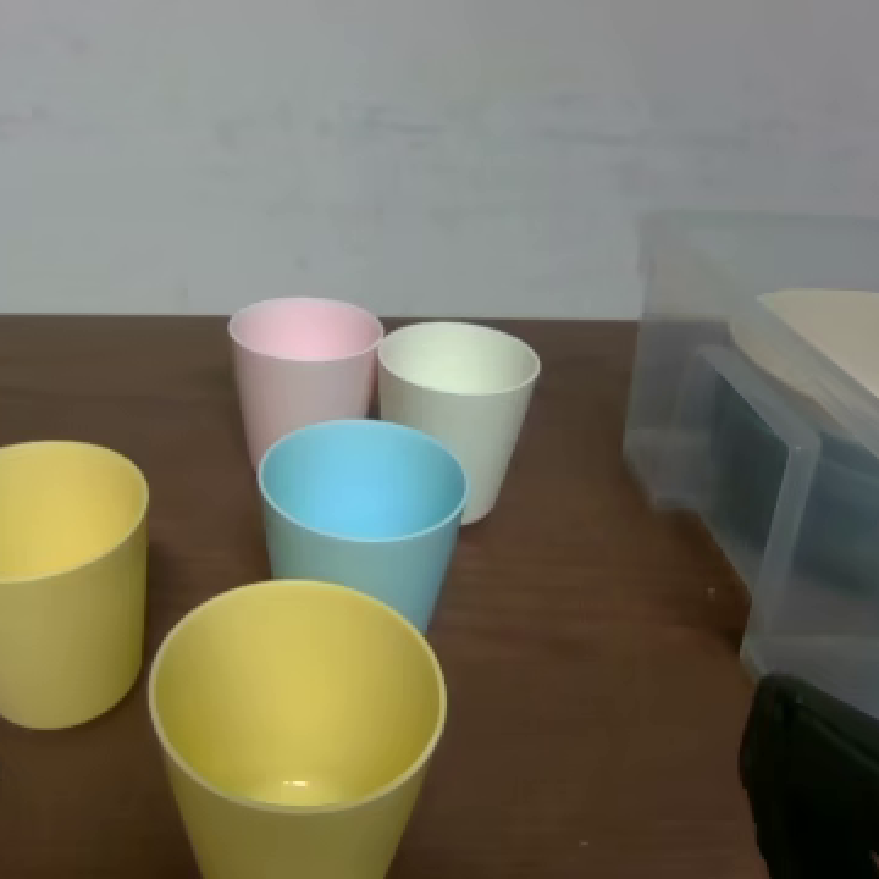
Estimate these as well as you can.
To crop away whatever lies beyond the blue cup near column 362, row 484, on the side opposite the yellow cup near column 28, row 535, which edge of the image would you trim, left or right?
Right.
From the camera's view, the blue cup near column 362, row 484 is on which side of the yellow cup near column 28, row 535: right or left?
Right.
